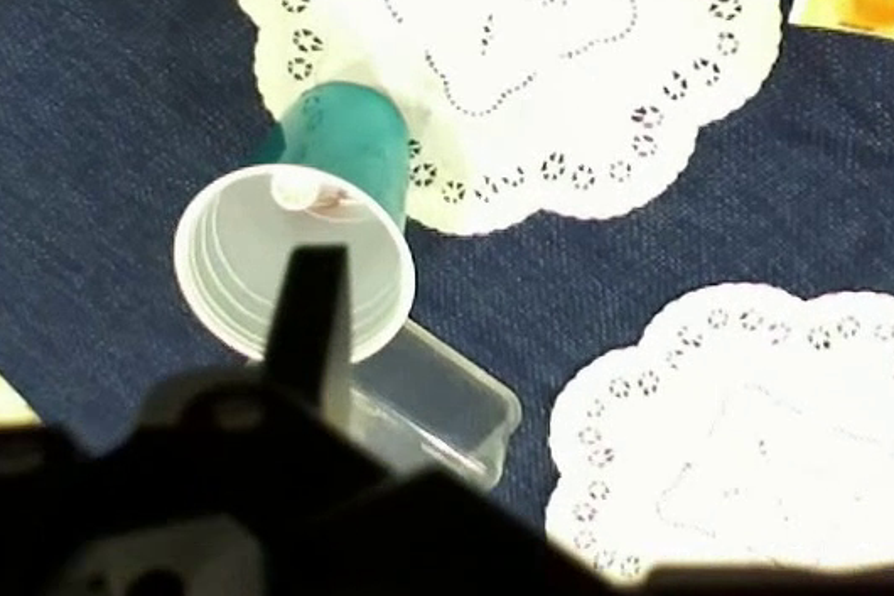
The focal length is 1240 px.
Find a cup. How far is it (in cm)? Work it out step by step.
Pixel: (321, 189)
Edges: (179, 222), (403, 222)
Apparent size = 403 − 179 = 224 px
Real size ≈ 9.4 cm
Distance from the camera = focal length × real size / apparent size = 1240 × 9.4 / 224 = 52.0 cm
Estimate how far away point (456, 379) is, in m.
0.64
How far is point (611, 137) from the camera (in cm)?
58.4
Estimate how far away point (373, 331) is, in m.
0.51
